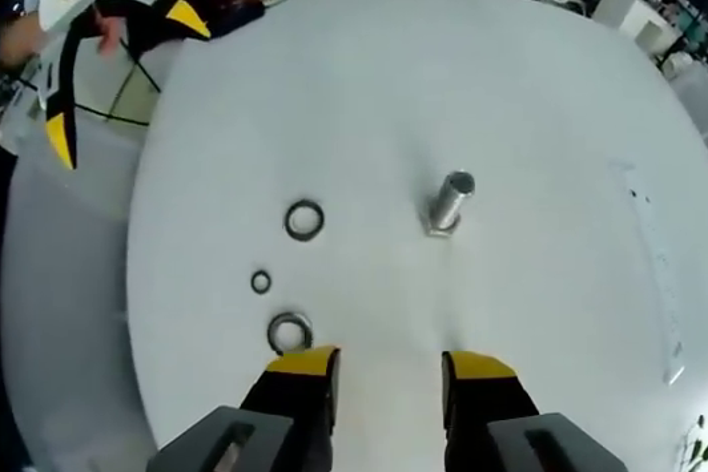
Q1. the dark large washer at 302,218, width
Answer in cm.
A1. 3.4cm.

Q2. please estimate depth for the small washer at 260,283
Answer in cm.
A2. 20.1cm.

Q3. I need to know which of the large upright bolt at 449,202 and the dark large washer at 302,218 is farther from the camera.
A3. The dark large washer.

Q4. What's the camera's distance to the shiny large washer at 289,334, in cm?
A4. 19.0cm.

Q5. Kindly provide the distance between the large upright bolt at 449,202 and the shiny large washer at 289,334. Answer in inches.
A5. 5.7in.

